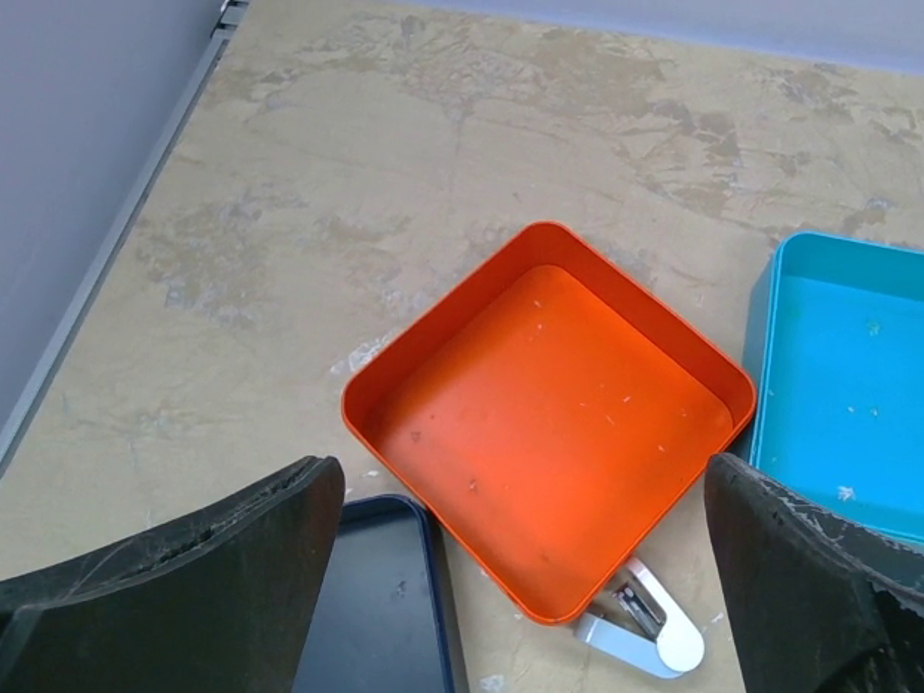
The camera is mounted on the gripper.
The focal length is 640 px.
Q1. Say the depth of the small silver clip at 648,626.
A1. 0.354 meters

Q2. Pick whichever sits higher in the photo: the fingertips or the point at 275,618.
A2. the fingertips

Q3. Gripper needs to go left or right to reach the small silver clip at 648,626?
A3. right

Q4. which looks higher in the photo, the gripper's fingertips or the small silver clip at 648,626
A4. the gripper's fingertips

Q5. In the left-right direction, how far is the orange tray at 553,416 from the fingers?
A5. 0.008 meters to the right

